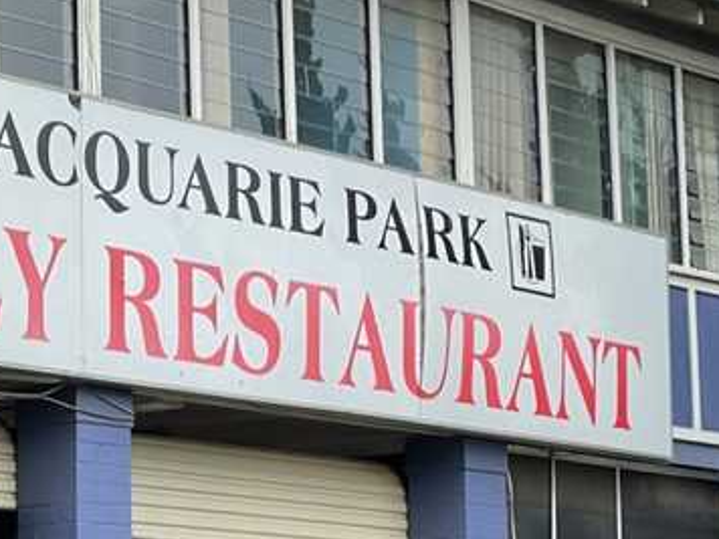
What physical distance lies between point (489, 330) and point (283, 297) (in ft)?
6.32

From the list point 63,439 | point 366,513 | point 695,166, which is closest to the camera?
point 63,439

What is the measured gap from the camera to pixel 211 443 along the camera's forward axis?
15.5 meters

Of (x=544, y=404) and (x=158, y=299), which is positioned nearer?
(x=158, y=299)

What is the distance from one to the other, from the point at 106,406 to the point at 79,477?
0.46 meters

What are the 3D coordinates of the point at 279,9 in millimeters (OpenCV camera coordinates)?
(-483, -1572, 15678)

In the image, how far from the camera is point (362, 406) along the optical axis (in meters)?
15.3

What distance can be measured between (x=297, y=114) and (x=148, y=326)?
2282 mm

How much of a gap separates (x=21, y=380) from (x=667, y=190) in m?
6.73

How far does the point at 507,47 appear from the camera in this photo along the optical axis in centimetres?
1754

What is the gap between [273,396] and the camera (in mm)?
14677

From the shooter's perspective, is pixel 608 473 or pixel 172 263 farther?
pixel 608 473

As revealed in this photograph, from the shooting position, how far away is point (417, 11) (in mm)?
16796

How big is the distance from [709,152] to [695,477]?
94.8 inches

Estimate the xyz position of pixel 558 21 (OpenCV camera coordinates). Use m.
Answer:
(1.35, -1.69, 17.86)

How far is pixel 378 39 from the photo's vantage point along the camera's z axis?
53.7 ft

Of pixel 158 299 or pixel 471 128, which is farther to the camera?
pixel 471 128

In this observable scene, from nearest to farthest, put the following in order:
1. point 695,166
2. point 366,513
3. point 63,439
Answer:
point 63,439
point 366,513
point 695,166

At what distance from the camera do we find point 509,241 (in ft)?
54.5

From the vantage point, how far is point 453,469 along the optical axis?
16.3 m

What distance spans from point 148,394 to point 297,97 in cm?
248

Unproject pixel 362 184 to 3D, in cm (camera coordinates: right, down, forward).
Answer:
(2, -51, 1555)

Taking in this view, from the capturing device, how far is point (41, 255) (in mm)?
13361
